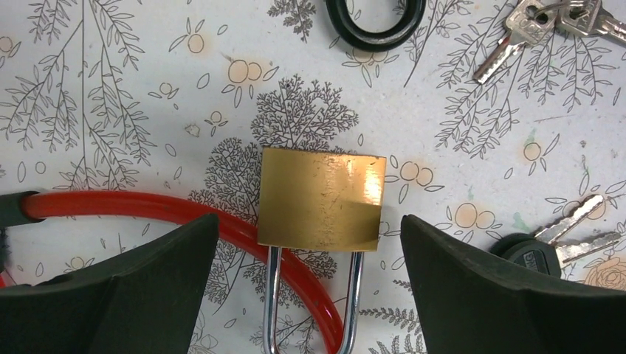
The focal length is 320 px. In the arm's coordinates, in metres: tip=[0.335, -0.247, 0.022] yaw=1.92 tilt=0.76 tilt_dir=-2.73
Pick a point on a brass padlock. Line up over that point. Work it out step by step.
Brass padlock: at (320, 202)
Spot straight below the gripper: (309, 220)
Gap right in the picture ≈ 0.005 m
Gap up in the picture ≈ 0.011 m
Picture right, in the arm's axes = (cos(yaw), sin(yaw)) = (cos(1.92), sin(1.92)) = (-0.342, 0.940)
Picture up, in the arm's axes = (-sin(yaw), cos(yaw)) = (-0.940, -0.342)
Move = gap right × picture right + gap up × picture up = 0.005 × (-0.342, 0.940) + 0.011 × (-0.940, -0.342) = (-0.012, 0.001) m
Target = tip + move = (0.335, -0.247) + (-0.012, 0.001) = (0.323, -0.246) m
Length of the move = √((-0.012)² + 0.001²) = 0.012 m
Lined up before moving (within 0.02 m)? 0.012 < 0.02, so yes
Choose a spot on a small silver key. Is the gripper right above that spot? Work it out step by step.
Small silver key: at (548, 235)
Spot straight below the gripper: (309, 220)
Gap right in the picture ≈ 0.118 m
Gap up in the picture ≈ -0.009 m
Picture right, in the arm's axes = (cos(yaw), sin(yaw)) = (cos(1.92), sin(1.92)) = (-0.342, 0.940)
Picture up, in the arm's axes = (-sin(yaw), cos(yaw)) = (-0.940, -0.342)
Move = gap right × picture right + gap up × picture up = 0.118 × (-0.342, 0.940) + (-0.009) × (-0.940, -0.342) = (-0.032, 0.114) m
Target = tip + move = (0.335, -0.247) + (-0.032, 0.114) = (0.303, -0.133) m
Length of the move = √((-0.032)² + 0.114²) = 0.118 m
Lined up (within 0.02 m)? 0.118 ≥ 0.02, so no
